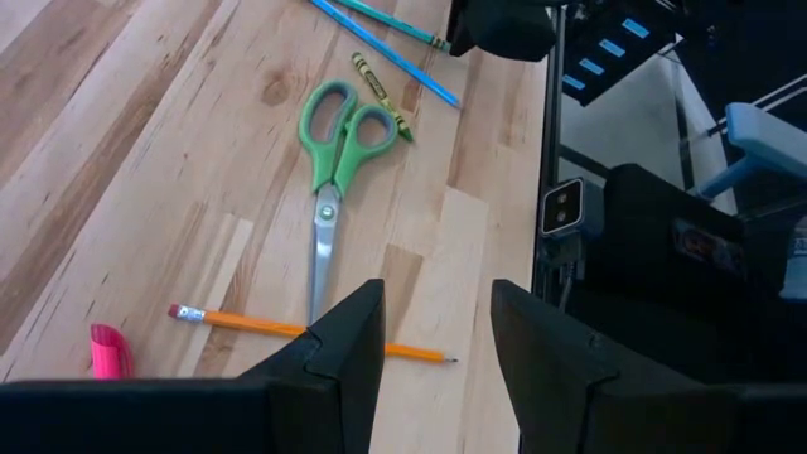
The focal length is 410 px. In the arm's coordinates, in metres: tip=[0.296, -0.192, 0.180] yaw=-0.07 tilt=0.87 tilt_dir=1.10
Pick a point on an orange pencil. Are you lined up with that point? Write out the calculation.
Orange pencil: pixel (183, 313)
Going straight down, the gripper lands at: (303, 367)
Error right in the image ≈ -0.074 m
Error up in the image ≈ 0.027 m
Image right, in the arm's axes = (cos(yaw), sin(yaw)) = (cos(-0.07), sin(-0.07)) = (0.998, -0.070)
Image up, in the arm's axes = (-sin(yaw), cos(yaw)) = (0.070, 0.998)
Move = error right × image right + error up × image up = -0.074 × (0.998, -0.070) + 0.027 × (0.070, 0.998) = (-0.072, 0.032) m
New position = tip + move = (0.296, -0.192) + (-0.072, 0.032) = (0.224, -0.160) m
Length of the move = √((-0.072)² + 0.032²) = 0.079 m
Lined up (within 0.02 m)? 0.079 ≥ 0.02, so no
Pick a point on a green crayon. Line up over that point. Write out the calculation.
Green crayon: pixel (359, 62)
Going straight down, the gripper lands at: (303, 367)
Error right in the image ≈ 0.019 m
Error up in the image ≈ 0.254 m
Image right, in the arm's axes = (cos(yaw), sin(yaw)) = (cos(-0.07), sin(-0.07)) = (0.998, -0.070)
Image up, in the arm's axes = (-sin(yaw), cos(yaw)) = (0.070, 0.998)
Move = error right × image right + error up × image up = 0.019 × (0.998, -0.070) + 0.254 × (0.070, 0.998) = (0.037, 0.252) m
New position = tip + move = (0.296, -0.192) + (0.037, 0.252) = (0.333, 0.060) m
Length of the move = √(0.037² + 0.252²) = 0.255 m
Lined up already (within 0.02 m)? 0.255 ≥ 0.02, so no
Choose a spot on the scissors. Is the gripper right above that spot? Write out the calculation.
Scissors: pixel (334, 165)
Going straight down, the gripper lands at: (303, 367)
Error right in the image ≈ 0.006 m
Error up in the image ≈ 0.146 m
Image right, in the arm's axes = (cos(yaw), sin(yaw)) = (cos(-0.07), sin(-0.07)) = (0.998, -0.070)
Image up, in the arm's axes = (-sin(yaw), cos(yaw)) = (0.070, 0.998)
Move = error right × image right + error up × image up = 0.006 × (0.998, -0.070) + 0.146 × (0.070, 0.998) = (0.016, 0.145) m
New position = tip + move = (0.296, -0.192) + (0.016, 0.145) = (0.312, -0.047) m
Length of the move = √(0.016² + 0.145²) = 0.146 m
Lined up (within 0.02 m)? 0.146 ≥ 0.02, so no
